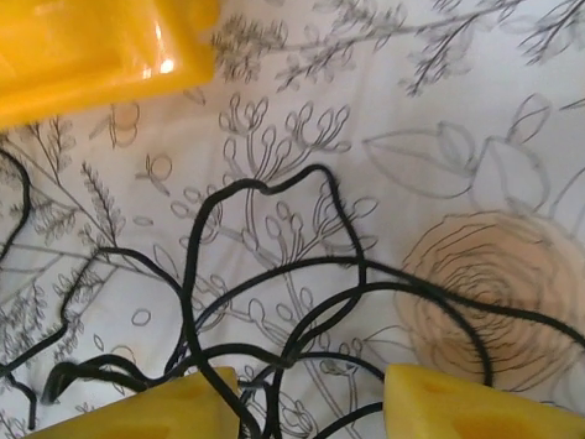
### Estimate depth: the spot at [14, 110]. (in centimeters) Number only.
11.0

### Which is the more distant of the spot at [225, 48] and the spot at [565, 306]?
spot at [225, 48]

### Would you say the spot at [401, 228] is behind the spot at [74, 225], depth-wise, from the camera's view? Reply YES or NO.
NO

### Is the spot at [549, 183] at less than 4.8 cm from the camera? Reply YES or NO.
NO

### what is distance of the spot at [369, 178] to the camera
(in centimeters) Number only.
11.2

